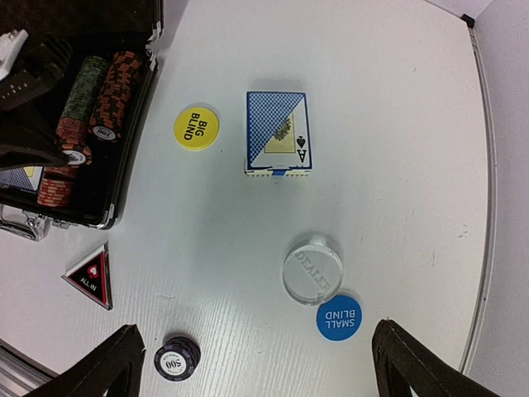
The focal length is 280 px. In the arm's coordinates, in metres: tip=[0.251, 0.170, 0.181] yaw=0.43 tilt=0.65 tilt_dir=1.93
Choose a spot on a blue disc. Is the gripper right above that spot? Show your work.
Blue disc: at (339, 318)
Going straight down, the gripper lands at: (247, 286)
Gap right in the image ~ 0.094 m
Gap up in the image ~ -0.037 m
Image right, in the arm's axes = (cos(yaw), sin(yaw)) = (cos(0.43), sin(0.43)) = (0.909, 0.417)
Image up, in the arm's axes = (-sin(yaw), cos(yaw)) = (-0.417, 0.909)
Move = gap right * image right + gap up * image up = 0.094 * (0.909, 0.417) + (-0.037) * (-0.417, 0.909) = (0.101, 0.006) m
Target = tip + move = (0.251, 0.170) + (0.101, 0.006) = (0.352, 0.176) m
Length of the move = sqrt(0.101**2 + 0.006**2) = 0.101 m
Lined up (within 0.02 m)? 0.101 >= 0.02, so no
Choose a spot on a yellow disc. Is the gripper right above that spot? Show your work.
Yellow disc: at (197, 123)
Going straight down, the gripper lands at: (247, 286)
Gap right in the image ~ -0.054 m
Gap up in the image ~ 0.172 m
Image right, in the arm's axes = (cos(yaw), sin(yaw)) = (cos(0.43), sin(0.43)) = (0.909, 0.417)
Image up, in the arm's axes = (-sin(yaw), cos(yaw)) = (-0.417, 0.909)
Move = gap right * image right + gap up * image up = -0.054 * (0.909, 0.417) + 0.172 * (-0.417, 0.909) = (-0.121, 0.134) m
Target = tip + move = (0.251, 0.170) + (-0.121, 0.134) = (0.130, 0.304) m
Length of the move = sqrt((-0.121)**2 + 0.134**2) = 0.181 m
Lined up (within 0.02 m)? 0.181 >= 0.02, so no
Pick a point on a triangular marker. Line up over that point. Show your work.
Triangular marker: at (88, 276)
Going straight down, the gripper lands at: (247, 286)
Gap right in the image ~ -0.172 m
Gap up in the image ~ 0.004 m
Image right, in the arm's axes = (cos(yaw), sin(yaw)) = (cos(0.43), sin(0.43)) = (0.909, 0.417)
Image up, in the arm's axes = (-sin(yaw), cos(yaw)) = (-0.417, 0.909)
Move = gap right * image right + gap up * image up = -0.172 * (0.909, 0.417) + 0.004 * (-0.417, 0.909) = (-0.158, -0.068) m
Target = tip + move = (0.251, 0.170) + (-0.158, -0.068) = (0.093, 0.102) m
Length of the move = sqrt((-0.158)**2 + (-0.068)**2) = 0.172 m
Lined up before moving (within 0.02 m)? 0.172 >= 0.02, so no
